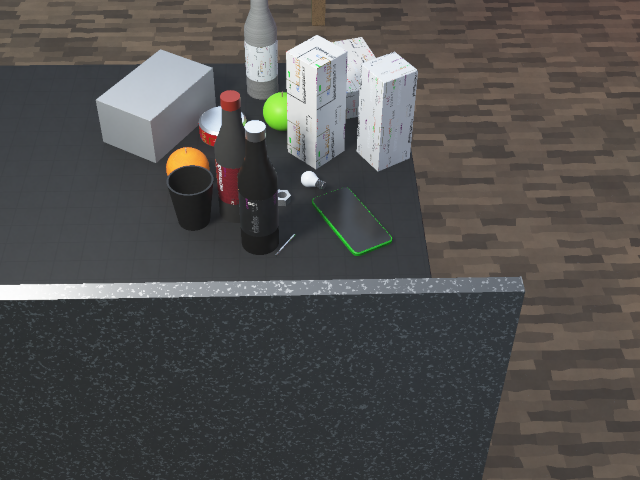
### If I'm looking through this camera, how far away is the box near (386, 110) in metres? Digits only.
1.6

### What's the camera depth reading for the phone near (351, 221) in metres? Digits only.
1.6

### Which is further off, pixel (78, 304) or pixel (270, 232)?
pixel (270, 232)

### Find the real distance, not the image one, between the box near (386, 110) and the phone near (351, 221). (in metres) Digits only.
0.2

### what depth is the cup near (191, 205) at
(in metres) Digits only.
1.5

